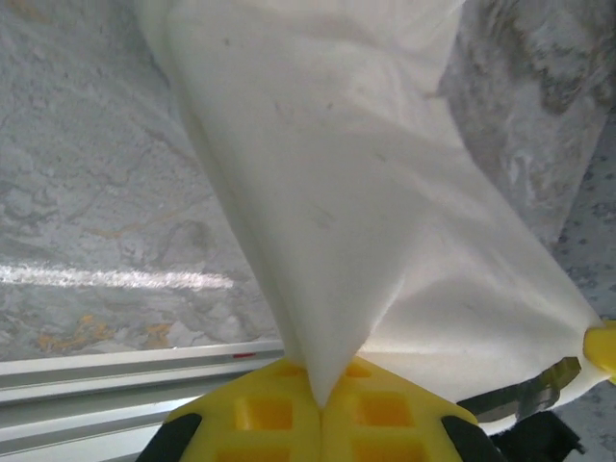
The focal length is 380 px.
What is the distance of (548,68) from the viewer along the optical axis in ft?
1.39

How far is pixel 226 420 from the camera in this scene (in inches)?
2.46

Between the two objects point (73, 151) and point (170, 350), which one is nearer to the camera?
point (73, 151)

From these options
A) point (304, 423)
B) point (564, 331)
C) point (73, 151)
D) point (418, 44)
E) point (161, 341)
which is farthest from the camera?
point (418, 44)

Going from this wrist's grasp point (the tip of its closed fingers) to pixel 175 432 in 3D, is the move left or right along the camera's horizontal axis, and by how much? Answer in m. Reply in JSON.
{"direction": "left", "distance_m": 0.023}

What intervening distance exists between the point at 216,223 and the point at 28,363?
12.3 centimetres

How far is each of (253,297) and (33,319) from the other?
0.13 m

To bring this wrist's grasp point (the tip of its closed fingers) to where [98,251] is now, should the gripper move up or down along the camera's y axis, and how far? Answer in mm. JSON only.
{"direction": "up", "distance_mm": 24}

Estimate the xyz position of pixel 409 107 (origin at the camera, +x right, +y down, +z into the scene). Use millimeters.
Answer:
(74, -95, 289)

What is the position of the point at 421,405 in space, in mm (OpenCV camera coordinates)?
(19, 30, 65)

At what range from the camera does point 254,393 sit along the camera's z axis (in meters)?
0.07

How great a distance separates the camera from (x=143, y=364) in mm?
238

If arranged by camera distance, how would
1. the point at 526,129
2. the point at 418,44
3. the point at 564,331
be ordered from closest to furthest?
the point at 564,331 < the point at 418,44 < the point at 526,129

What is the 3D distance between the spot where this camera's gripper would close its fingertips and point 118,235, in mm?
158

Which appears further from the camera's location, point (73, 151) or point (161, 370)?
point (161, 370)

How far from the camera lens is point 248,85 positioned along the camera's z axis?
193 mm

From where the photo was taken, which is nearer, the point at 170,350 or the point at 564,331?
the point at 564,331

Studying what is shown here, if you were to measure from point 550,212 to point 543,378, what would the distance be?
42.6 centimetres

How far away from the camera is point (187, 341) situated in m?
0.25

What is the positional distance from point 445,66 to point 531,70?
0.506ft

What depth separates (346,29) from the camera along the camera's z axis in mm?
243

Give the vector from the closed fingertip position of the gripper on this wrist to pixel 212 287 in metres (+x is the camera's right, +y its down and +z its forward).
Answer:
(-0.068, 0.002, 0.156)

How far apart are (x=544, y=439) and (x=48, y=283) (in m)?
0.44

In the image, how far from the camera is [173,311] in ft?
0.78

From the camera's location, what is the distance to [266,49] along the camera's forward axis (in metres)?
0.21

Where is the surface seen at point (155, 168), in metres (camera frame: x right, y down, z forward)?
(-0.086, -0.034, 0.206)

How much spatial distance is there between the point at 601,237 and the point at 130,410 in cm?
70.0
